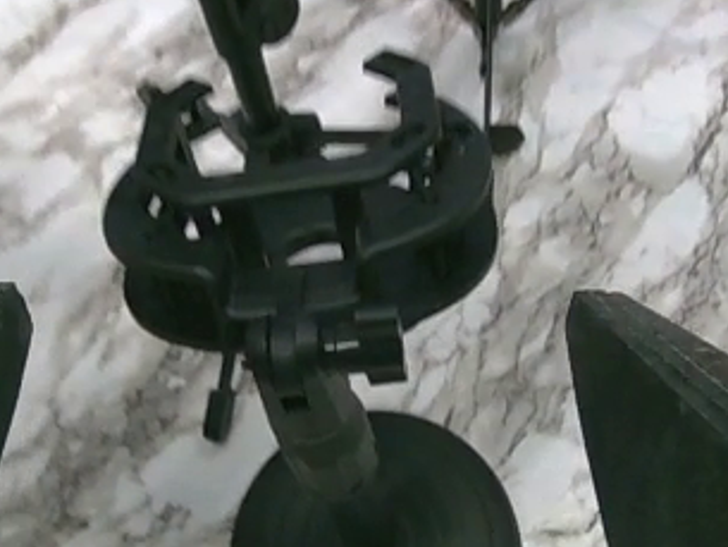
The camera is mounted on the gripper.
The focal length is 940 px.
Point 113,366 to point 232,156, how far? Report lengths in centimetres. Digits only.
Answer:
12.1
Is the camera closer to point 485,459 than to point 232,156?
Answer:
yes
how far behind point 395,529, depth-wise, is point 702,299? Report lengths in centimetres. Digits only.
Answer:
5.6
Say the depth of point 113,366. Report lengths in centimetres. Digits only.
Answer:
41.7
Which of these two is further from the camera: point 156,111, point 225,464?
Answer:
point 225,464
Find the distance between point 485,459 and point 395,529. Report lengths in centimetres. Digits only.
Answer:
5.2
